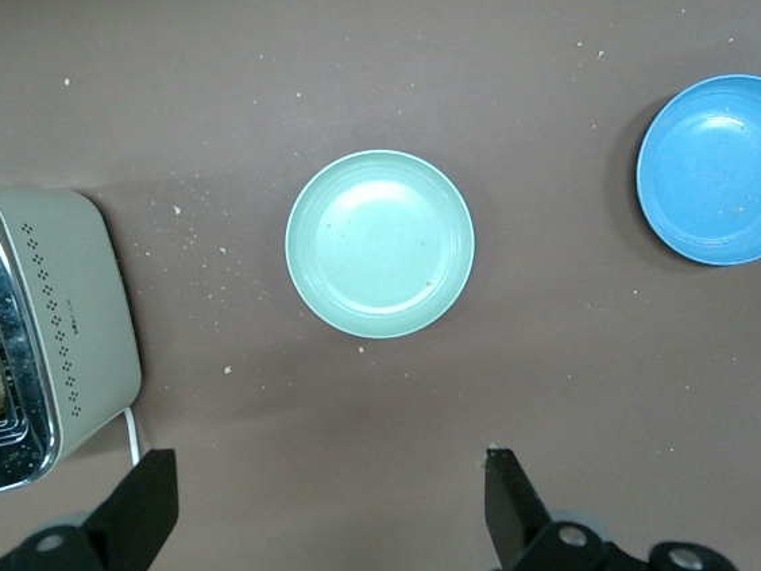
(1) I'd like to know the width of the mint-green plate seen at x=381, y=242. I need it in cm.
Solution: 19.9
